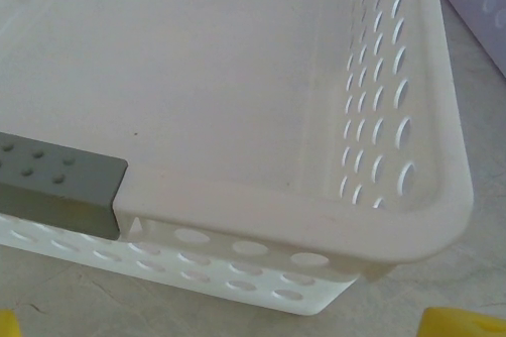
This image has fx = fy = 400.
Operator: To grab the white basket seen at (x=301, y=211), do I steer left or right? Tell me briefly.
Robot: Relative to the end effector, the white basket seen at (x=301, y=211) falls on the right.
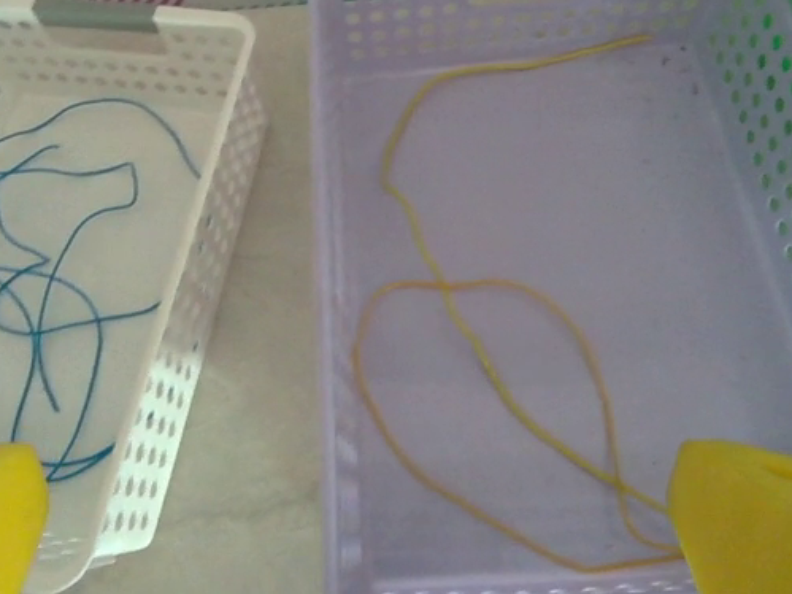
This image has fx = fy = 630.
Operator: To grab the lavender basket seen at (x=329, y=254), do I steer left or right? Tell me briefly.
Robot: Relative to the end effector, the lavender basket seen at (x=329, y=254) falls on the left.
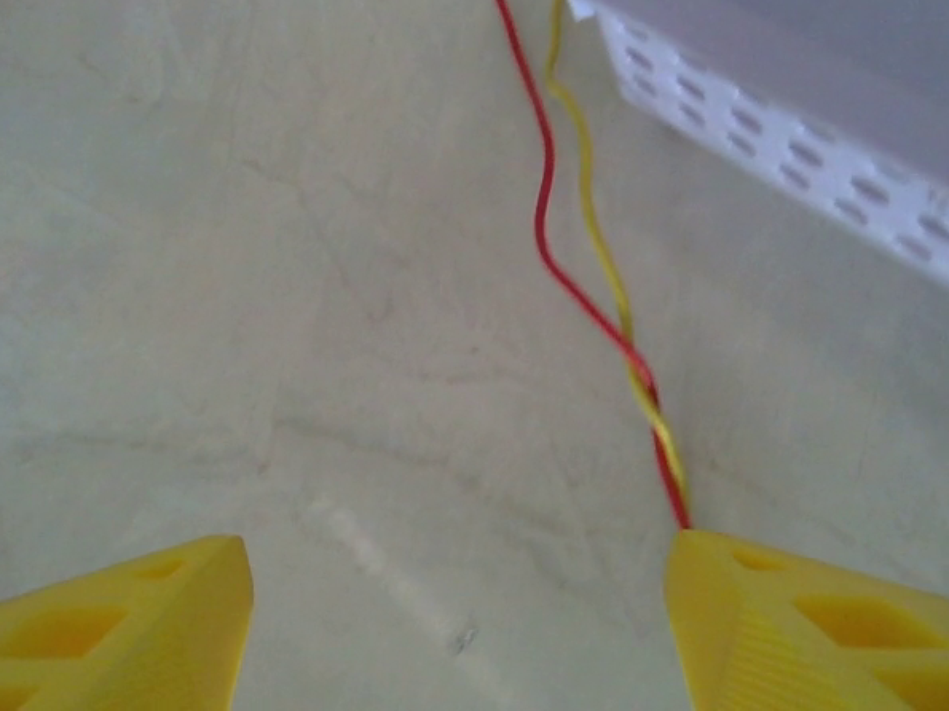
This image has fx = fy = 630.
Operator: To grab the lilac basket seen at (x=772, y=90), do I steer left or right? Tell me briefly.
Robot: Relative to the end effector, the lilac basket seen at (x=772, y=90) falls on the right.
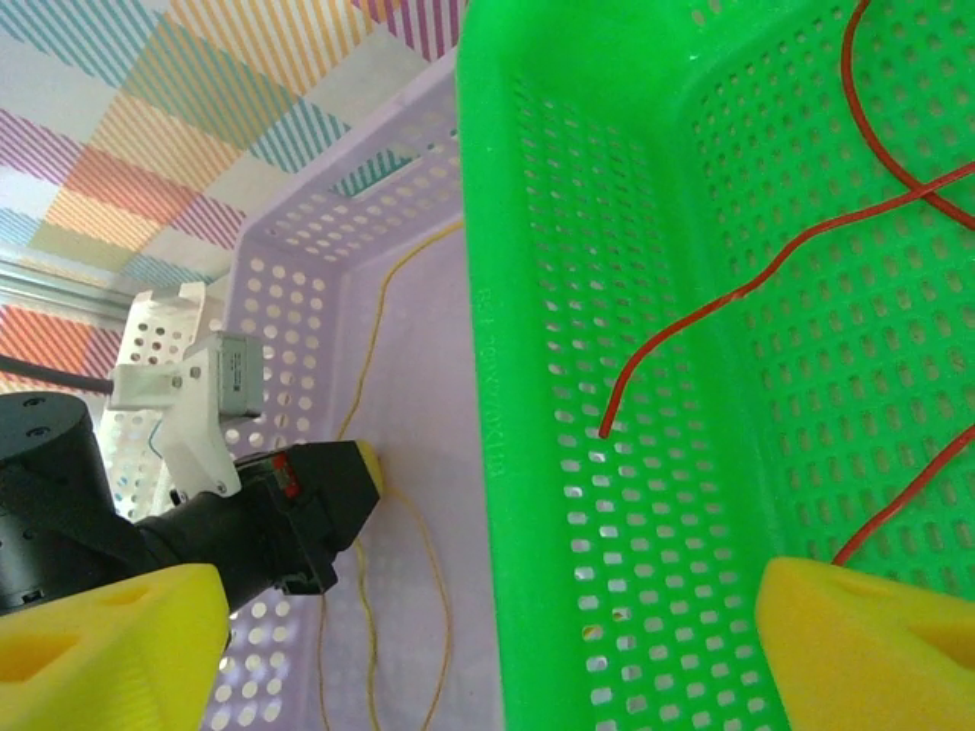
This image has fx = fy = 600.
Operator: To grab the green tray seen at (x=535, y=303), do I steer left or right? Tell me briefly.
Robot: Relative to the end effector, the green tray seen at (x=535, y=303) falls on the right.
